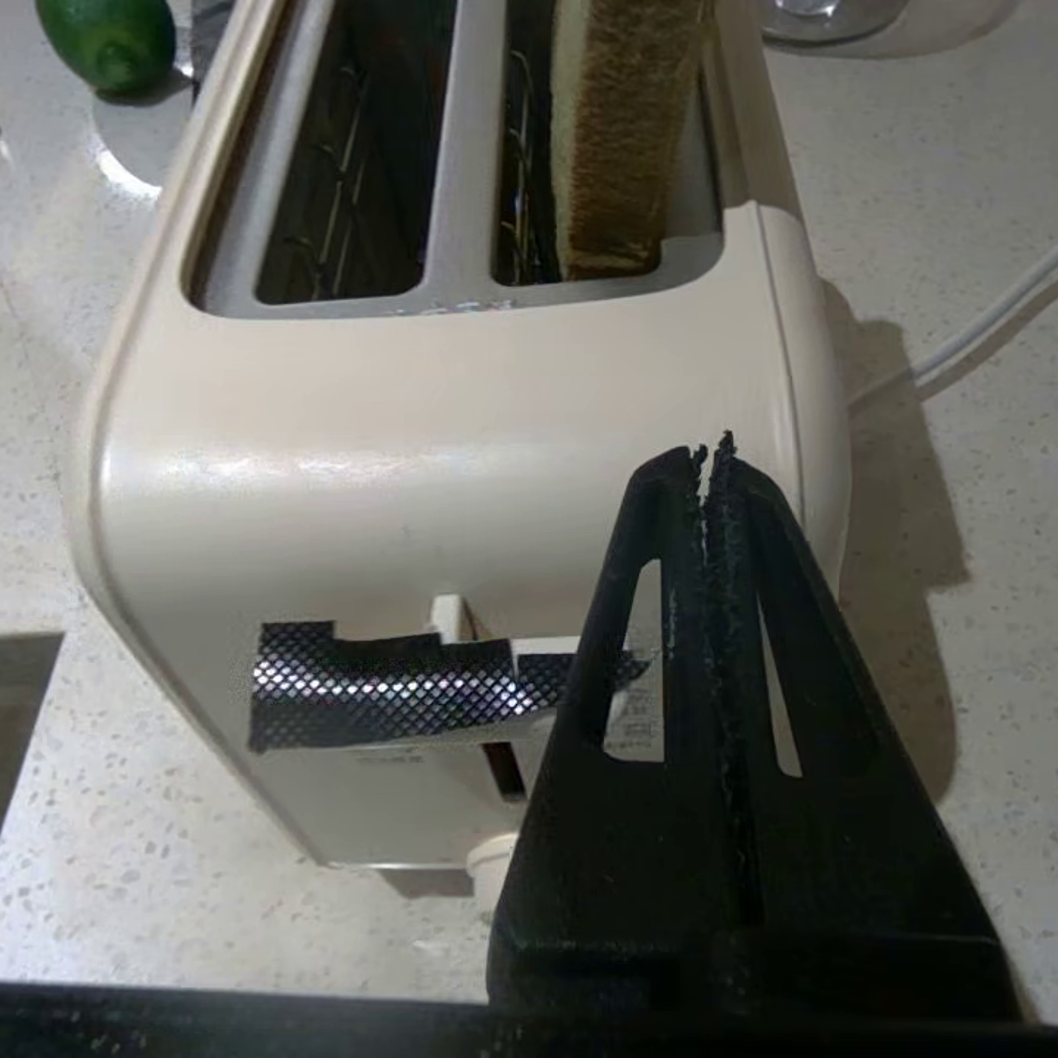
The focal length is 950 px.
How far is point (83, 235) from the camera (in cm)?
44.8
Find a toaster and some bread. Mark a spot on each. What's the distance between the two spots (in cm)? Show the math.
Toaster: pixel (378, 413), depth ≈ 14.4 cm
Bread: pixel (626, 41), depth ≈ 14.0 cm
Gap in the image plane ≈ 6.7 cm
Depth gap = 14.4 − 14.0 = 0.4 cm
Distance = √(gap in the image plane² + depth gap²) = √(6.7² + 0.4²) = 6.7 cm
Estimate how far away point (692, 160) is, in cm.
17.8
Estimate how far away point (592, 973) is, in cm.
6.8
